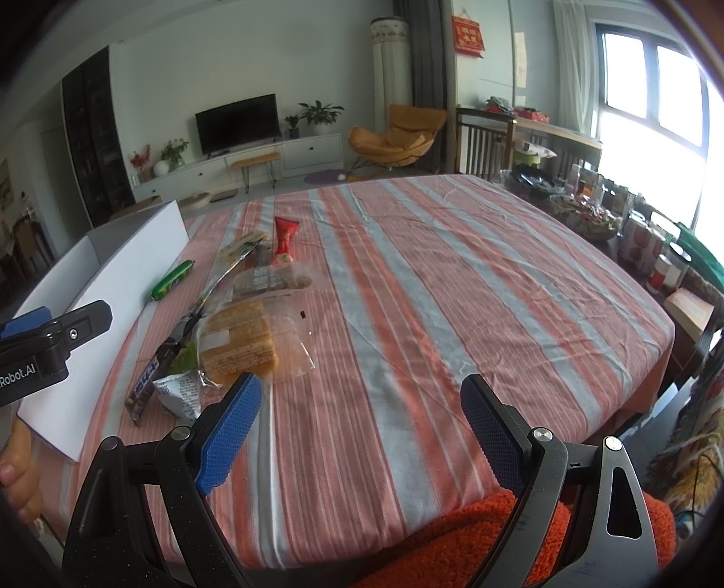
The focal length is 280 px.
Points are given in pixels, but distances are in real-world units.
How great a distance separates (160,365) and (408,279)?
31.5cm

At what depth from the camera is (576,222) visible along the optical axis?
590 millimetres

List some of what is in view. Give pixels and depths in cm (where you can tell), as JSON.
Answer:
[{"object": "orange fleece sleeve", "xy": [475, 533]}, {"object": "cake", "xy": [238, 341], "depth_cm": 22.7}]

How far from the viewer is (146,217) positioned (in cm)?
39.0

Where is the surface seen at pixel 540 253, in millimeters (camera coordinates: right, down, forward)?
(314, -78, 403)

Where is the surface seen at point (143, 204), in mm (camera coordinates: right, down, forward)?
(-2225, -983, 2137)

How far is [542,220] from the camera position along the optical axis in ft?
1.660

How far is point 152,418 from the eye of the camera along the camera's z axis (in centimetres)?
21.1

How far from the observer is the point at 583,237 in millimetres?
576

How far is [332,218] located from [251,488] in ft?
1.562

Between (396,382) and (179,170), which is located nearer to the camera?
(396,382)

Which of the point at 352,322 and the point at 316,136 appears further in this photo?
the point at 316,136

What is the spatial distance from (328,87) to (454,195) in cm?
271.2

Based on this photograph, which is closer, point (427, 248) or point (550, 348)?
point (550, 348)

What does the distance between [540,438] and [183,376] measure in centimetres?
26.3

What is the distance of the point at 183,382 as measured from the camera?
0.210 metres

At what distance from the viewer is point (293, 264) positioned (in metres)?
0.354

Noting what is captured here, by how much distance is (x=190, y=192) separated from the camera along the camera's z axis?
2.467m
